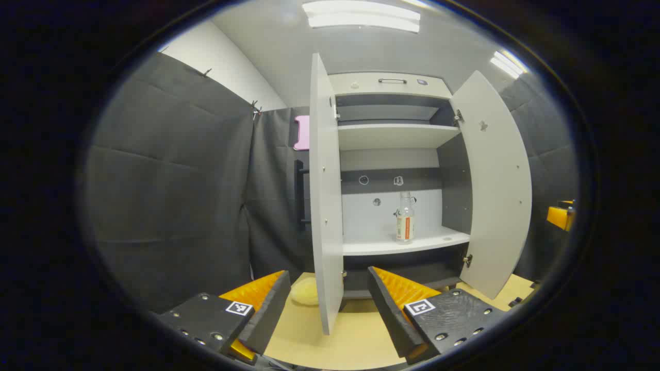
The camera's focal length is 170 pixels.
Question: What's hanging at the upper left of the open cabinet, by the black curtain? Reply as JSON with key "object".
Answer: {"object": "flat pink item"}

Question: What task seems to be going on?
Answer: A two-gripper robot seems to be handling items in an open cupboard.

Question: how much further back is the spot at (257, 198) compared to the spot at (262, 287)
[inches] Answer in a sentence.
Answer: Depth-wise, the spot at (257, 198) exceeds the spot at (262, 287) by 35.6 inches.

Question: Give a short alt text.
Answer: Fisheye view of robot grippers facing an open cabinet

